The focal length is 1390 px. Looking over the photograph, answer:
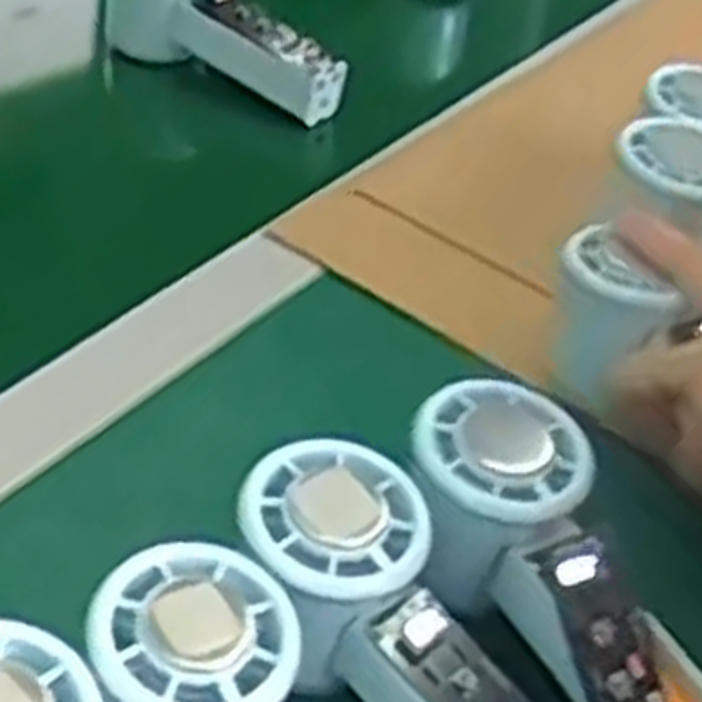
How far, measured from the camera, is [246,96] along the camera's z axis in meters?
0.725

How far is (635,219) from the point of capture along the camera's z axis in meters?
0.547

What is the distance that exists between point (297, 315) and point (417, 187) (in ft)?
0.312

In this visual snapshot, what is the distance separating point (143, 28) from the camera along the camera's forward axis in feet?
2.395

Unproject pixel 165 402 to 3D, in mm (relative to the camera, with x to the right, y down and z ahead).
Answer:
(-73, 20, 550)

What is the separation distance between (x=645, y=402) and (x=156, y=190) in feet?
1.188

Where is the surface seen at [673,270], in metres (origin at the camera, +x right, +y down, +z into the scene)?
(0.122, -0.031, 0.534)

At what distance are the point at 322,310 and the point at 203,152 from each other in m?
0.201

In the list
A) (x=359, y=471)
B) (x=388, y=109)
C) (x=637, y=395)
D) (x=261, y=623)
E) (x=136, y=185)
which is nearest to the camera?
(x=261, y=623)

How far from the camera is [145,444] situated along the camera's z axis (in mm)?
532

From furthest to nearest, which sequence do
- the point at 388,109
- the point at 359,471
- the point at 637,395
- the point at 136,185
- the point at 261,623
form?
the point at 388,109 > the point at 136,185 > the point at 637,395 > the point at 359,471 > the point at 261,623

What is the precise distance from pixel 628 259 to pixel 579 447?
0.351 ft

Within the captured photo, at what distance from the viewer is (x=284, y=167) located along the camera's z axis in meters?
0.720

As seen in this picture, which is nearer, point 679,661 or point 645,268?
point 679,661

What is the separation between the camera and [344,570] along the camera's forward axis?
0.413 m

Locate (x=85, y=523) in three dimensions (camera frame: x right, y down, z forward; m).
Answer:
(-0.096, 0.062, 0.504)

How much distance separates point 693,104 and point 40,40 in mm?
504

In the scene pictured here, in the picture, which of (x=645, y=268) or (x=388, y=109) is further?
(x=388, y=109)

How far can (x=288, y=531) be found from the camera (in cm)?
41.7

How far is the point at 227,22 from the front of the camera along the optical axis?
70.9 cm

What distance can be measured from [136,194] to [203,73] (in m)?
0.090

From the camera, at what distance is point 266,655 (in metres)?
0.387

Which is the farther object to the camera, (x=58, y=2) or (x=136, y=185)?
(x=58, y=2)
